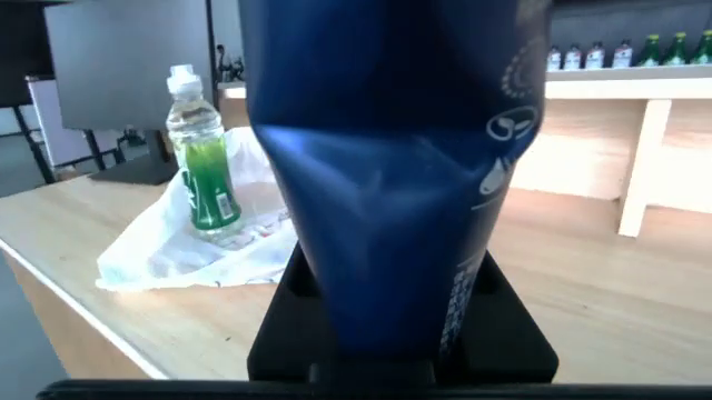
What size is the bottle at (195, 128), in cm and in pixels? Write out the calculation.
True size ~ 24.5 cm
Edge pixels: (179, 65), (223, 239)
Size in pixels = sqrt((223 - 179)**2 + (239 - 65)**2) = 179 px
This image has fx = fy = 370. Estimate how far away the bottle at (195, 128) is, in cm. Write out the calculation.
Depth = focal length * true size / size in pixels = 370 * 24.5 / 179 = 50.6 cm
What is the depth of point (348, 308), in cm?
6.3
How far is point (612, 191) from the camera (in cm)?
53.0
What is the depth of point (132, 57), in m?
0.804
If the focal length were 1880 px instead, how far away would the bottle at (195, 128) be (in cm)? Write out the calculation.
Depth = focal length * true size / size in pixels = 1880 * 24.5 / 179 = 257.3 cm
